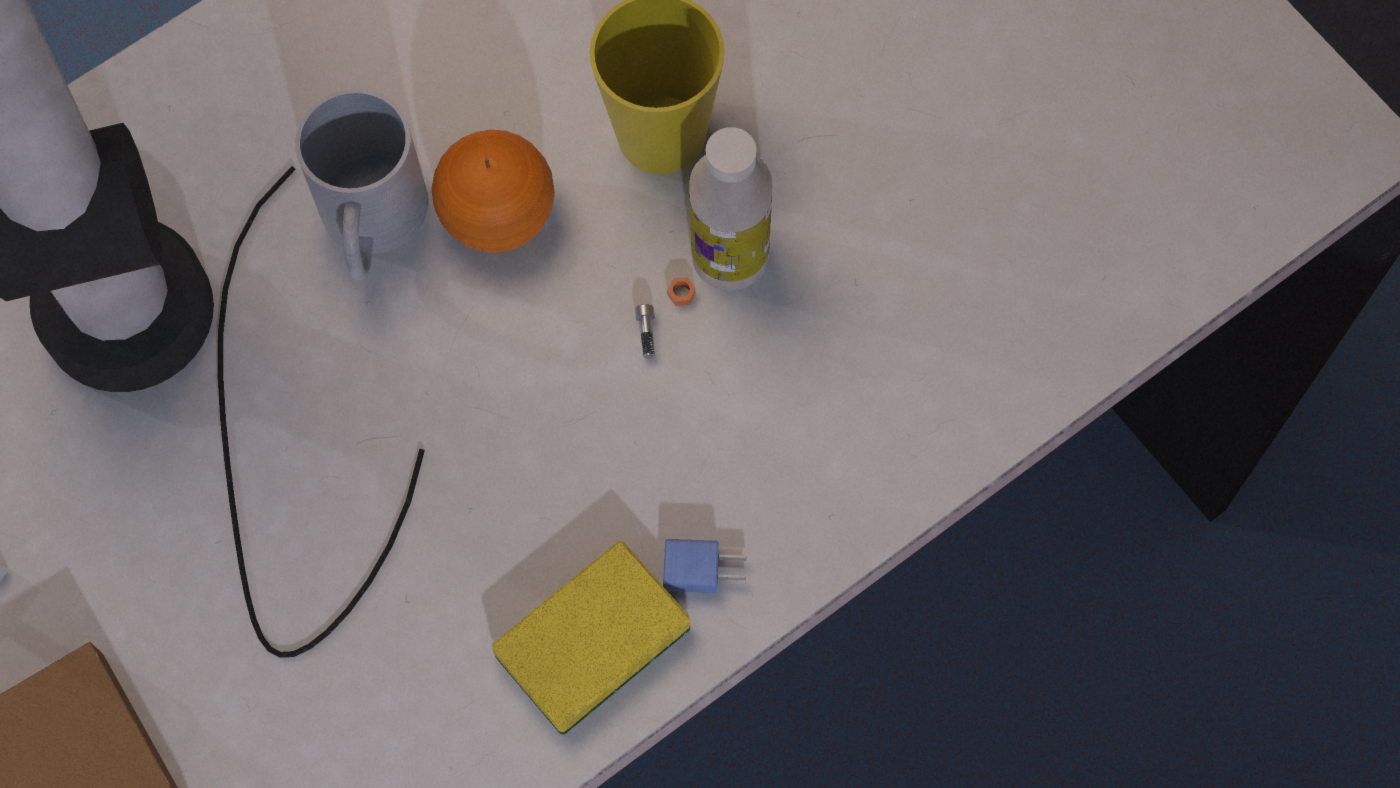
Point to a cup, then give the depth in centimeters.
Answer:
[658, 74], 152.7 centimeters

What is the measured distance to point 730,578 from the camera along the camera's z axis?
1428 millimetres

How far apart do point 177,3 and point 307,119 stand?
1114 millimetres

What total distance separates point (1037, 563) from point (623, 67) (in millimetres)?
929

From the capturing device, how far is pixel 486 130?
148.4 centimetres

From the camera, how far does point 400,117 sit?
144.6cm

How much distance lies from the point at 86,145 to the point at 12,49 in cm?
10.9

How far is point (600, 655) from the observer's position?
139.7 centimetres

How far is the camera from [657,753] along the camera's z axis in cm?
220.1

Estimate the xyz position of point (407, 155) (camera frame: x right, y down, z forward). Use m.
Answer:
(-0.181, -0.148, 1.438)

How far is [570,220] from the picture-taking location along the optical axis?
4.998ft

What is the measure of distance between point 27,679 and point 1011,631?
1.107 metres

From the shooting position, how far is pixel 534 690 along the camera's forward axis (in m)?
1.390

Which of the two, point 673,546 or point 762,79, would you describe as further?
point 762,79

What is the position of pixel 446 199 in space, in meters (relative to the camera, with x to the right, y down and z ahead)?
(-0.160, -0.123, 1.464)

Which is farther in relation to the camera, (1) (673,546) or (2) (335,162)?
(2) (335,162)

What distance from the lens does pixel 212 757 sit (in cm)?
140.2

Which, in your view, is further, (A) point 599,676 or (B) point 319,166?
(B) point 319,166

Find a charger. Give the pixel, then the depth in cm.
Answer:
[694, 566], 142.2 cm
